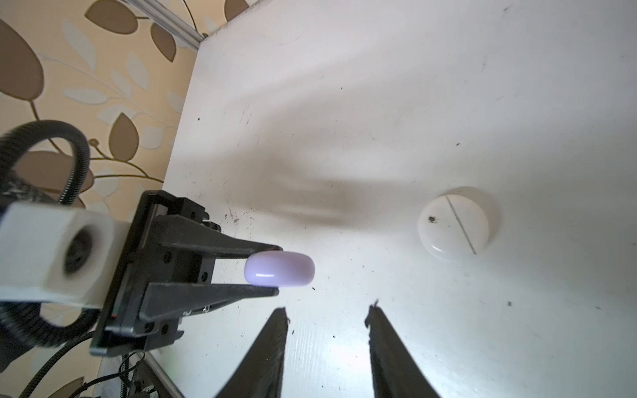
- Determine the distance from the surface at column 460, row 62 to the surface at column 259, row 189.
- 29.1 cm
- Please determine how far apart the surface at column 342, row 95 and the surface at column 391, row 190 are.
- 14.1 cm
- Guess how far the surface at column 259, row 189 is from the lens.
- 34.8 cm
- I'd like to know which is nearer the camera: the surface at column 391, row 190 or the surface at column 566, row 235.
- The surface at column 566, row 235
